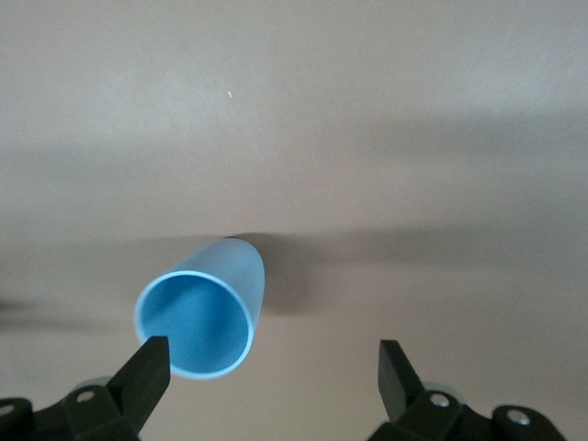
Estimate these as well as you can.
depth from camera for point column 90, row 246 The camera is 0.337 m from point column 90, row 246.
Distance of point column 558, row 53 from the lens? Looks like 0.258 m.
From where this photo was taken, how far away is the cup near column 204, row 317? The camera is 0.297 m from the cup near column 204, row 317.
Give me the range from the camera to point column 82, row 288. Roughly 0.351 m.
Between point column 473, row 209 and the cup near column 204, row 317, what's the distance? It comes to 0.242 m.
